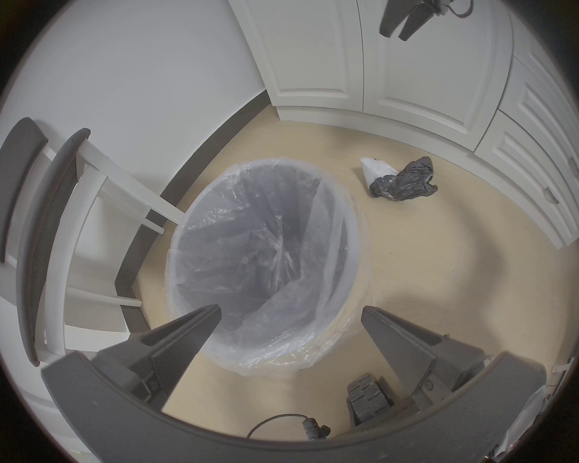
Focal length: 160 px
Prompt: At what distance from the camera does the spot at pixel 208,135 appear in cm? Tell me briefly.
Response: 60.1 cm from the camera.

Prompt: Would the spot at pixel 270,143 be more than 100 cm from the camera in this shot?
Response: No.

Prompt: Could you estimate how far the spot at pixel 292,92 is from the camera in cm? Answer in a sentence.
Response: The camera is 48.3 cm from the spot at pixel 292,92.

